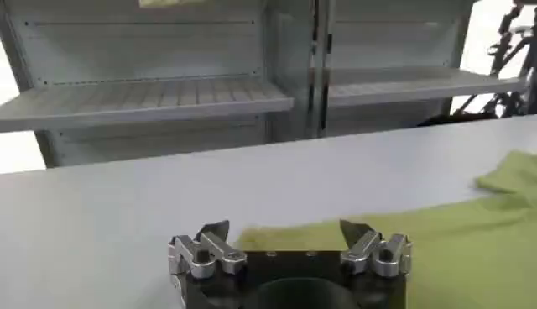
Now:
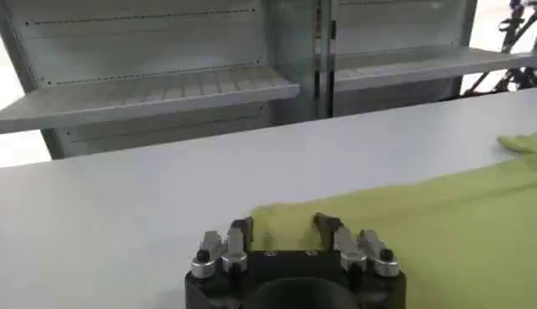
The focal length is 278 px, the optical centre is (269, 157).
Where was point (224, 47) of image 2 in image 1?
[222, 56]
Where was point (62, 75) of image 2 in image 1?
[58, 76]
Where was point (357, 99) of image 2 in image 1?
[351, 113]
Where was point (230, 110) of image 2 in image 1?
[225, 118]
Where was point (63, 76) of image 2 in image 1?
[59, 77]
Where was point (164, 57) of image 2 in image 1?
[162, 63]
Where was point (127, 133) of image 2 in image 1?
[120, 137]
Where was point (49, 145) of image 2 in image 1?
[41, 145]
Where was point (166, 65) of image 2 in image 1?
[164, 72]
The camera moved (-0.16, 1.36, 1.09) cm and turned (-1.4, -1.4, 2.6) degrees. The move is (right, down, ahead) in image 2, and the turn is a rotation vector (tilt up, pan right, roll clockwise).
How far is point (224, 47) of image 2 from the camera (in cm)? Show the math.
Match in image 1: (222, 56)
Lens distortion: small
Corrected for the turn = (222, 56) rotated by (1.4, 1.4, -2.6) degrees = (224, 51)
Shift in y = 51 - 47 = 4 px, too small to triangulate
Depth by eye ≈ 112.1 cm
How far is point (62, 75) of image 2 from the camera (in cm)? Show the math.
Match in image 1: (58, 76)
Lens distortion: small
Corrected for the turn = (58, 76) rotated by (1.4, 1.4, -2.6) degrees = (64, 80)
Shift in y = 80 - 75 = 5 px, too small to triangulate
Depth by eye ≈ 101.4 cm
